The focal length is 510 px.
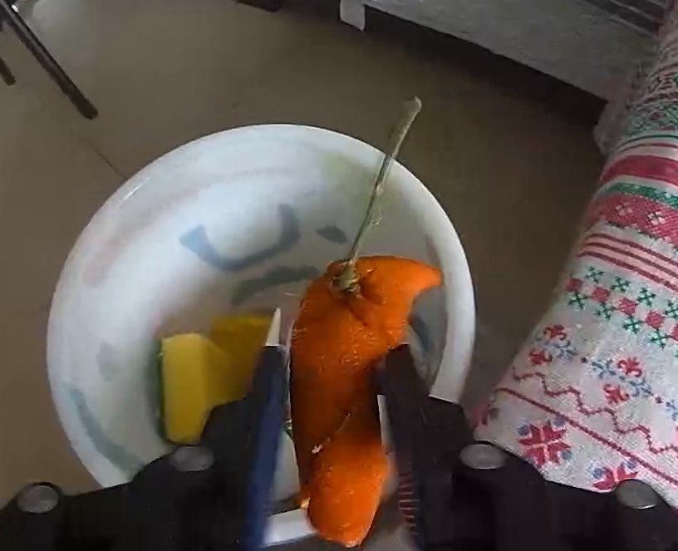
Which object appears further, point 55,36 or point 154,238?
point 55,36

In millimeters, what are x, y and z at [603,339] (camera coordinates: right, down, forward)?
(88, 23, 155)

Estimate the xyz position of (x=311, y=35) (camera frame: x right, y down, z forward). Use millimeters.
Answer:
(-45, -383, 756)

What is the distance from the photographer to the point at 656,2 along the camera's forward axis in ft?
1.052

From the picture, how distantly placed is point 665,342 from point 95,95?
914 millimetres

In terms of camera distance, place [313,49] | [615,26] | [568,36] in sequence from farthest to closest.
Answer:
1. [313,49]
2. [568,36]
3. [615,26]

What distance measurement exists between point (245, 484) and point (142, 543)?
0.066 feet

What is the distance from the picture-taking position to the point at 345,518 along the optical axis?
0.108 metres

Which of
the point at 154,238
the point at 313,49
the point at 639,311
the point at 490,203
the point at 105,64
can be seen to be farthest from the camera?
the point at 105,64

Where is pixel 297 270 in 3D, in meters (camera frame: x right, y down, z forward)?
(-0.028, -0.003, 0.347)

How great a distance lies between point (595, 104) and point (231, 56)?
56.3cm

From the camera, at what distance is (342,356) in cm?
11.3

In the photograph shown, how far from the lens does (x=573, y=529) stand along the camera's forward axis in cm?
6.6

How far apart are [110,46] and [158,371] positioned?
2.834 feet

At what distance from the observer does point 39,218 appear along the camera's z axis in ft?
2.236

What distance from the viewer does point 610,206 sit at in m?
0.187

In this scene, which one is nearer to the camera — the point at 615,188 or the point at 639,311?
the point at 639,311

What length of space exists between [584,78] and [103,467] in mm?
521

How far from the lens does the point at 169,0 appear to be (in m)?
0.914

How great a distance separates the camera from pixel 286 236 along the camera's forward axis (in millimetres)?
311

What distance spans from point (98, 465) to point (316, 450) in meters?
0.117

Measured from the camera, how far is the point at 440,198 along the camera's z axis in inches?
22.46
